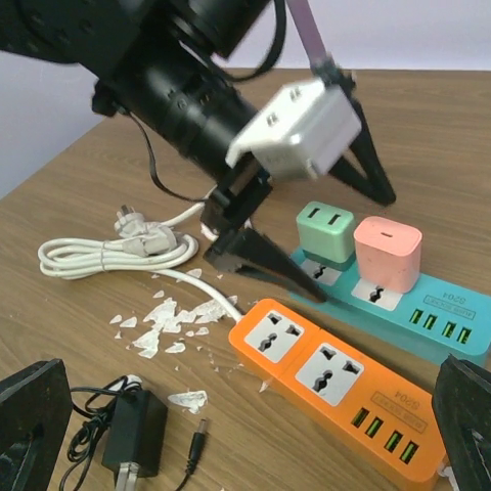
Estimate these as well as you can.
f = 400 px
Q1. Would a person facing the camera need to reach to their right to get the orange power strip at pixel (368, 406)?
A1. No

Q2. Would cropping away the left half of this picture keep the teal power strip at pixel (439, 319) in view?
A2. Yes

Q3. Does a rightward nudge carry the pink plug away from the centre or toward the centre of the image?
A3. Away from the centre

Q4. Which of right or left would make the claim 'the orange power strip at pixel (368, 406) isn't on the gripper's ___' the truth, judging by the camera view?
A4. Left

